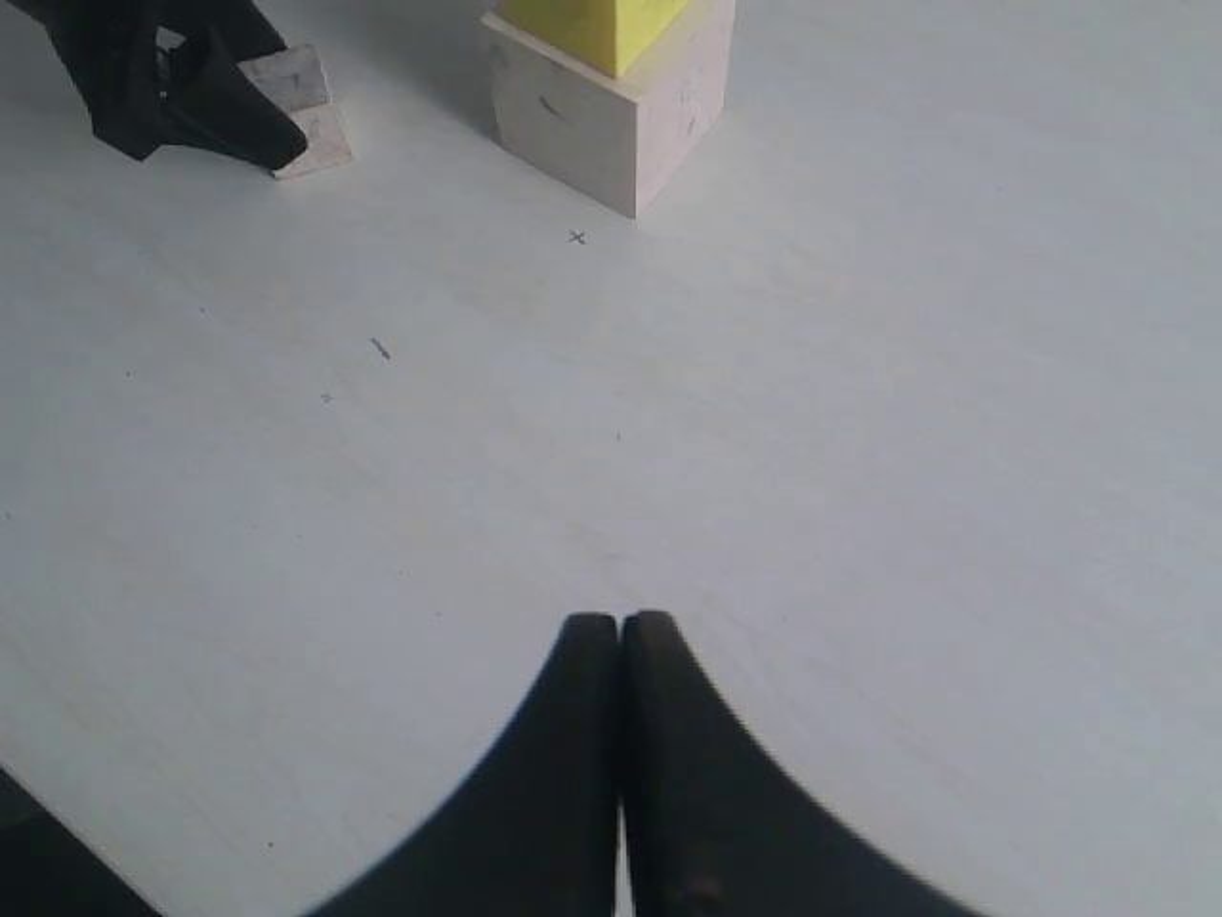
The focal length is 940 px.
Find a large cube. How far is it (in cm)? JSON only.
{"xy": [613, 138], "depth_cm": 41.1}
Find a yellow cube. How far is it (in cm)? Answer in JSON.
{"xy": [604, 33], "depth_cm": 36.8}
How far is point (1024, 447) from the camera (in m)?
0.401
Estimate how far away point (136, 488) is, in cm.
40.5
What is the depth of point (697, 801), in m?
0.074
